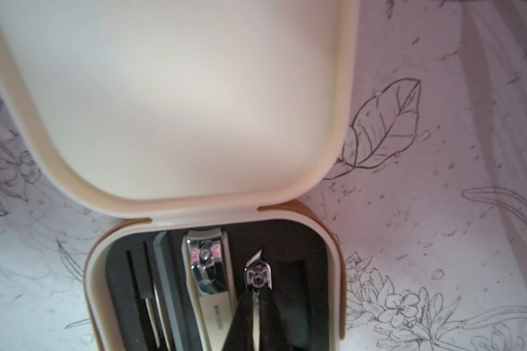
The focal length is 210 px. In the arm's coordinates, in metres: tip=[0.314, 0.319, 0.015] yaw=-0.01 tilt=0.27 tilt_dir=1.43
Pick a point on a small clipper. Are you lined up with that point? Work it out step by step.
Small clipper: at (258, 273)
Spot straight below the gripper: (256, 279)
Offset right in the picture ≈ 0.001 m
Offset up in the picture ≈ 0.014 m
Picture right, in the arm's axes = (cos(yaw), sin(yaw)) = (cos(-0.01), sin(-0.01)) = (1.000, -0.010)
Picture up, in the arm's axes = (-sin(yaw), cos(yaw)) = (0.010, 1.000)
Move = offset right · picture right + offset up · picture up = 0.001 · (1.000, -0.010) + 0.014 · (0.010, 1.000) = (0.001, 0.014) m
Target = tip + move = (0.314, 0.319) + (0.001, 0.014) = (0.315, 0.333) m
Length of the move = √(0.001² + 0.014²) = 0.014 m
Lined up (within 0.02 m)? 0.014 < 0.02, so yes
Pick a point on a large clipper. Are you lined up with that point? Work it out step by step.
Large clipper: at (216, 317)
Spot straight below the gripper: (256, 279)
Offset right in the picture ≈ -0.018 m
Offset up in the picture ≈ -0.004 m
Picture right, in the arm's axes = (cos(yaw), sin(yaw)) = (cos(-0.01), sin(-0.01)) = (1.000, -0.010)
Picture up, in the arm's axes = (-sin(yaw), cos(yaw)) = (0.010, 1.000)
Move = offset right · picture right + offset up · picture up = -0.018 · (1.000, -0.010) + (-0.004) · (0.010, 1.000) = (-0.018, -0.004) m
Target = tip + move = (0.314, 0.319) + (-0.018, -0.004) = (0.296, 0.315) m
Length of the move = √((-0.018)² + (-0.004)²) = 0.018 m
Lined up (within 0.02 m)? 0.018 < 0.02, so yes
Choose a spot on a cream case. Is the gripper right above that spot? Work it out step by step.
Cream case: at (94, 276)
Spot straight below the gripper: (256, 279)
Offset right in the picture ≈ -0.067 m
Offset up in the picture ≈ 0.015 m
Picture right, in the arm's axes = (cos(yaw), sin(yaw)) = (cos(-0.01), sin(-0.01)) = (1.000, -0.010)
Picture up, in the arm's axes = (-sin(yaw), cos(yaw)) = (0.010, 1.000)
Move = offset right · picture right + offset up · picture up = -0.067 · (1.000, -0.010) + 0.015 · (0.010, 1.000) = (-0.067, 0.016) m
Target = tip + move = (0.314, 0.319) + (-0.067, 0.016) = (0.247, 0.335) m
Length of the move = √((-0.067)² + 0.016²) = 0.069 m
Lined up (within 0.02 m)? 0.069 ≥ 0.02, so no
